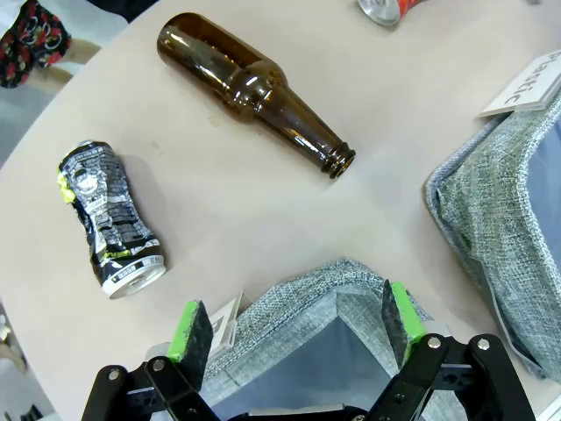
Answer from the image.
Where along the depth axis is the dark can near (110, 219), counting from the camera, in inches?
8.9 inches
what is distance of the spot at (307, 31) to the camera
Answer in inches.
10.2 inches
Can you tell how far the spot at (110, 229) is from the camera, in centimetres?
22.5 centimetres
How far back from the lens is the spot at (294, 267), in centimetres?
24.1 centimetres
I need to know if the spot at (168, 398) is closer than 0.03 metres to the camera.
No
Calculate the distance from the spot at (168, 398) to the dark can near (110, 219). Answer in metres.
0.189 metres
